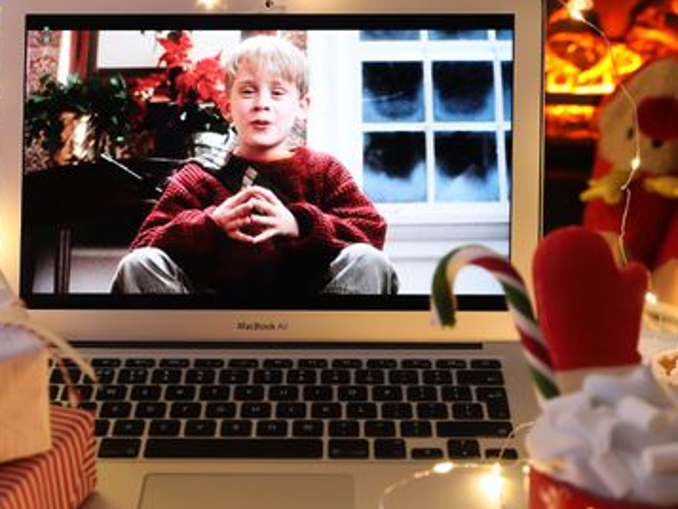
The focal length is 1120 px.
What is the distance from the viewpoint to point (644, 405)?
1.44ft

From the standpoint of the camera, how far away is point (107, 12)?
0.87m

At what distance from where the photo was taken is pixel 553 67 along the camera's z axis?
196cm

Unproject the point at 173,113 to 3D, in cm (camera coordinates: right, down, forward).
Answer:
(-13, -11, 87)

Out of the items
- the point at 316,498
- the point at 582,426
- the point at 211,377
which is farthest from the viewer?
the point at 211,377

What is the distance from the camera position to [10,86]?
85cm

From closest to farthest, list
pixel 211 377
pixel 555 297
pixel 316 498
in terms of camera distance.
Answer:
pixel 555 297
pixel 316 498
pixel 211 377

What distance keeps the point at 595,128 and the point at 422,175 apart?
950 millimetres

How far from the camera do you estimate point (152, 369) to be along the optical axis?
805 millimetres

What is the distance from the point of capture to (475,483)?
0.66m

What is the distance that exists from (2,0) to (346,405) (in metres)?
0.41

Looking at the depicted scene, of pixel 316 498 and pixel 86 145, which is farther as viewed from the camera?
pixel 86 145

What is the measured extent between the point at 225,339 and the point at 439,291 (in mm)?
371

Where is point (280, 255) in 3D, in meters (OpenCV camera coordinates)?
(-0.05, 0.00, 0.87)

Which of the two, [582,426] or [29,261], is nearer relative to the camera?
[582,426]

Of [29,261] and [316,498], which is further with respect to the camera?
[29,261]

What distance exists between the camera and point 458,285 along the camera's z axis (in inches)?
34.2

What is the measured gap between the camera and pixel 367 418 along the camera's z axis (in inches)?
29.5

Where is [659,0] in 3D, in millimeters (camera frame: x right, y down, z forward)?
(546, -432, 1945)

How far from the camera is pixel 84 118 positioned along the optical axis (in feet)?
2.83

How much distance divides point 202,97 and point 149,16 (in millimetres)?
76

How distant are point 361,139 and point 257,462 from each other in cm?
29

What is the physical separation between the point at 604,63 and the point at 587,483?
160cm
